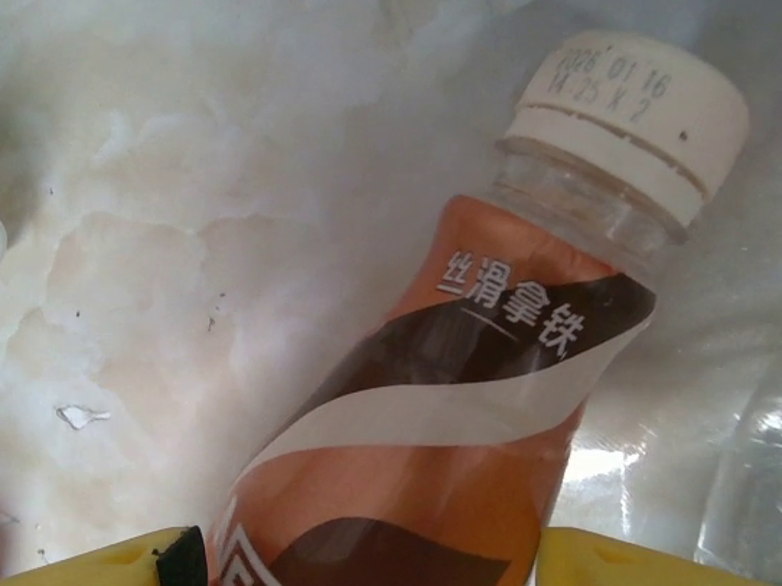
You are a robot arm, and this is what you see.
Q1. A scan reads the image's pixels row by row starting from the top. Which does it reach first, the brown-labelled bottle at [374, 543] or the white cap at [624, 103]?
A1. the white cap

Q2. If a vertical line is drawn on the image halfway between the brown-labelled bottle at [374, 543] and the white cap at [624, 103], is the brown-labelled bottle at [374, 543] to its right or left?
A2. left

Q3. For someone facing the camera, would it be right to tell them the brown-labelled bottle at [374, 543] is on their left compared to the white cap at [624, 103]?
A3. no

